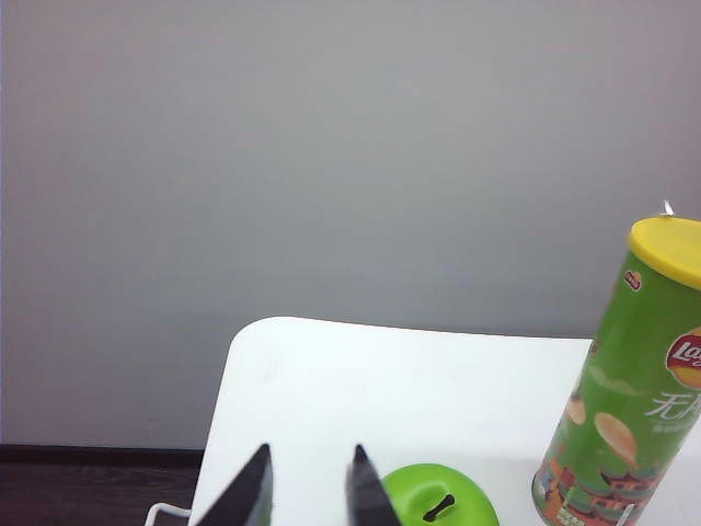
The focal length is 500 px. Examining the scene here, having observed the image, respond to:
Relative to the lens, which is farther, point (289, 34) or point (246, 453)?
point (289, 34)

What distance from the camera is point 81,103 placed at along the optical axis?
27.42 inches

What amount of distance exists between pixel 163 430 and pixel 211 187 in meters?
0.576

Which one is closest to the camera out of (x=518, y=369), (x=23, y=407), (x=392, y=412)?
(x=392, y=412)

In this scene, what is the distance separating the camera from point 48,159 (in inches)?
29.04

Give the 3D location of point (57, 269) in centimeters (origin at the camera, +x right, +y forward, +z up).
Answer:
(-50.7, 83.8, -0.8)

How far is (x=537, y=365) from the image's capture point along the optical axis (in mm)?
470

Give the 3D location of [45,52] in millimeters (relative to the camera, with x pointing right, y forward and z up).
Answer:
(-417, 660, 282)

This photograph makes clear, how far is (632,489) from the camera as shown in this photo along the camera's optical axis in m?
0.290

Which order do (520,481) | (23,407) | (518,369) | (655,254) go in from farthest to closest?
(23,407) > (518,369) > (520,481) > (655,254)

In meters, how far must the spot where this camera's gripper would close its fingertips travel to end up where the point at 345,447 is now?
0.296

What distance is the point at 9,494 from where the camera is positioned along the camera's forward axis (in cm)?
103.1

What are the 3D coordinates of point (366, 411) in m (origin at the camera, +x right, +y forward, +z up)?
(0.005, 0.408, -0.121)

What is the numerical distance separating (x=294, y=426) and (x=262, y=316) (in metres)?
0.529

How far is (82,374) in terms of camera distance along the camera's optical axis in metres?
0.967

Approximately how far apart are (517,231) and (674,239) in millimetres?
597

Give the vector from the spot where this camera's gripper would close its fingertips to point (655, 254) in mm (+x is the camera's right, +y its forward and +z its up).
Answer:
(147, 139, 42)

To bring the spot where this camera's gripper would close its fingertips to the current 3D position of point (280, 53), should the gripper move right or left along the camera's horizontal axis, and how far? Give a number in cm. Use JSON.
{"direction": "left", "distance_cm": 9.6}

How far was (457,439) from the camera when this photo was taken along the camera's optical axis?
1.273ft

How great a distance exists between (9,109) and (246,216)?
1.166 feet

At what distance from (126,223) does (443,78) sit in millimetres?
534

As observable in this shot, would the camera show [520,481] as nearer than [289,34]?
Yes

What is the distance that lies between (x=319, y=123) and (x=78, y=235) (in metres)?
0.433

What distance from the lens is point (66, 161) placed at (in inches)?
29.15

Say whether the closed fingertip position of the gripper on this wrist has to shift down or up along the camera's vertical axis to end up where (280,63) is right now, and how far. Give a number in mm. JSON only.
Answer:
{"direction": "up", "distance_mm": 310}

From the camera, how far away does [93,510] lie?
1.018 metres

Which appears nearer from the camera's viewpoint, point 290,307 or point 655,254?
point 655,254
